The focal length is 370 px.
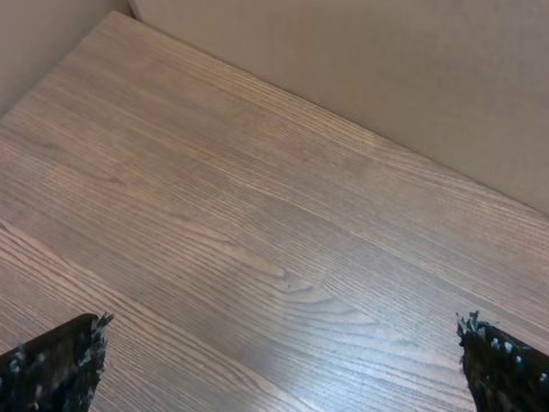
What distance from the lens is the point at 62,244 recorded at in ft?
1.596

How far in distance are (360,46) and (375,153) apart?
161mm

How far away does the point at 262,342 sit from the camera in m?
0.447

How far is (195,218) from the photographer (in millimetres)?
506

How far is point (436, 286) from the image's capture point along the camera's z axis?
1.574 feet

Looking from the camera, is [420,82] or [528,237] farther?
[528,237]

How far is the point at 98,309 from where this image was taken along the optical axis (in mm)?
457

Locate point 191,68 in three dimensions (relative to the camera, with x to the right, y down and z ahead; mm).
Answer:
(-133, -222, 605)

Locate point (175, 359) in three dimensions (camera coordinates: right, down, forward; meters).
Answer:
(-0.115, 0.180, 0.438)

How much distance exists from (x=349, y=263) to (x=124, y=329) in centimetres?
29.0

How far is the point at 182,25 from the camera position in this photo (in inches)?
23.59

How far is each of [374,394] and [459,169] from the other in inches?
13.23

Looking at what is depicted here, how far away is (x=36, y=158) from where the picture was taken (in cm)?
53.2

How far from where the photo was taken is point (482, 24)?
1.184 feet

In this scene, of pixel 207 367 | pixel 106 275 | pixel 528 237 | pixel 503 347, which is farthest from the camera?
pixel 528 237

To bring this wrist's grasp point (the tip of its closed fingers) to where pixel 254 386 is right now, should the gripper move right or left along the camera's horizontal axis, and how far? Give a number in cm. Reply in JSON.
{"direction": "left", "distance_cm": 2.6}

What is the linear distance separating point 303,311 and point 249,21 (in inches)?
15.76

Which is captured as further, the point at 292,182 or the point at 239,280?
the point at 292,182

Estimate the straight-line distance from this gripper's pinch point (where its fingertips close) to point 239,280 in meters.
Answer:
0.388

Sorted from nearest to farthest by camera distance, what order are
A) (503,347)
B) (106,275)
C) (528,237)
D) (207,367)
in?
(503,347) → (207,367) → (106,275) → (528,237)

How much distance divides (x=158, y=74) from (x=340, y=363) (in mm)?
500

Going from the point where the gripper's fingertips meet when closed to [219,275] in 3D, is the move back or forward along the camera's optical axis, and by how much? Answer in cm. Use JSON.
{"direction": "forward", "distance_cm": 38.2}

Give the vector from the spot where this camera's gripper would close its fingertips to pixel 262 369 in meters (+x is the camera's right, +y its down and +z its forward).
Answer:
(-0.017, 0.158, 0.341)

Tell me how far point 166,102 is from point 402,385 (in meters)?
0.510

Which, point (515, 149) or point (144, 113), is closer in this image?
point (515, 149)

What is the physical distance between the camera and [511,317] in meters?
0.466

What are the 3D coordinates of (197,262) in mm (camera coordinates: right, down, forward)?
(-99, 73, 483)
